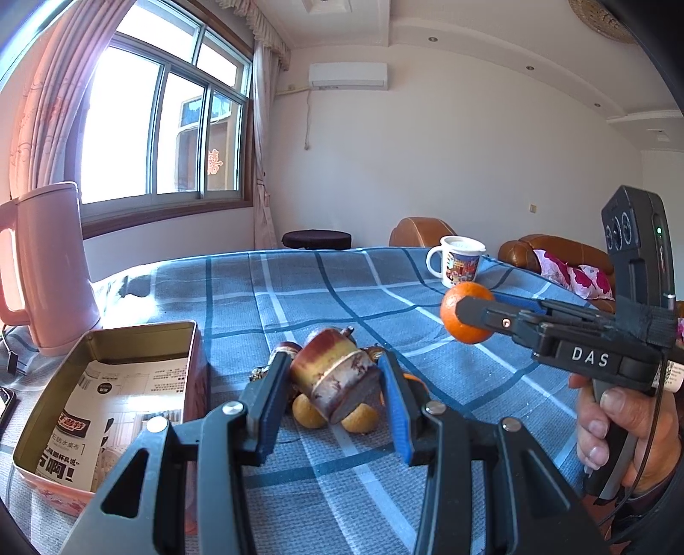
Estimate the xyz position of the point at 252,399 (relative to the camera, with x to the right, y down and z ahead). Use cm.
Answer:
(-2.9, 3.8, 8.4)

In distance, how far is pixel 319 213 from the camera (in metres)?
2.54

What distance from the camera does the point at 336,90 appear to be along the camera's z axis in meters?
2.06

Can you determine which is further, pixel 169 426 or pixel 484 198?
pixel 484 198

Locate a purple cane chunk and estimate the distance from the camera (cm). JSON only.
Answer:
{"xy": [331, 374], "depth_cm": 9.9}

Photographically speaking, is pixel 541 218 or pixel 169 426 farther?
pixel 541 218

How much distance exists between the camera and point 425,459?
0.06 m

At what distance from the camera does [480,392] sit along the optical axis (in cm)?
21.2

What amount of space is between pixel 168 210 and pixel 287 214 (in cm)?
145.3

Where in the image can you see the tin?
(107, 384)

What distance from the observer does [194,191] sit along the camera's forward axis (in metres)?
1.55

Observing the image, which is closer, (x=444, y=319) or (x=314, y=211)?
(x=444, y=319)

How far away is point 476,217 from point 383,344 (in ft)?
8.46

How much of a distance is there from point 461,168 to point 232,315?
2.62 metres

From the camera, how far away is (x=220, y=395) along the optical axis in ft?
0.68

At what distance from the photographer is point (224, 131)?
5.880ft

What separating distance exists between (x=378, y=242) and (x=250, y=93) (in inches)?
77.48

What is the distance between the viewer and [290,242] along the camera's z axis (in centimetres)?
211.9

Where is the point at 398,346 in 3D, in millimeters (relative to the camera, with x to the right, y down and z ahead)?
(76, 65, 302)
